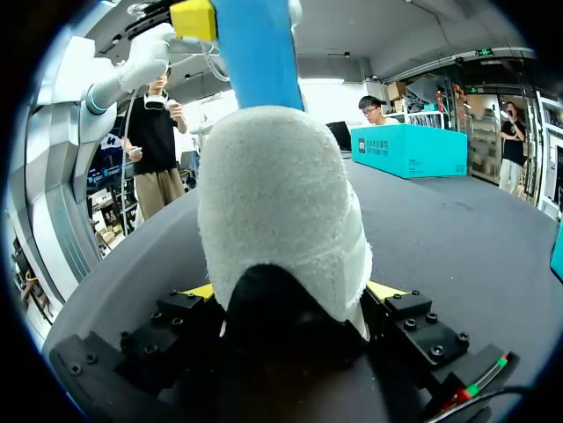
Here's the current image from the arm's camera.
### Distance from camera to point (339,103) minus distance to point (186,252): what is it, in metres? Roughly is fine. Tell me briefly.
3.8 m.

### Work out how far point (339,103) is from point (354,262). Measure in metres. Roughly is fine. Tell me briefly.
About 5.0 m, straight-line.

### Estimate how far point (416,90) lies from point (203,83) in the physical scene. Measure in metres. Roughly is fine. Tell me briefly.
Best guess: 5.1 m.

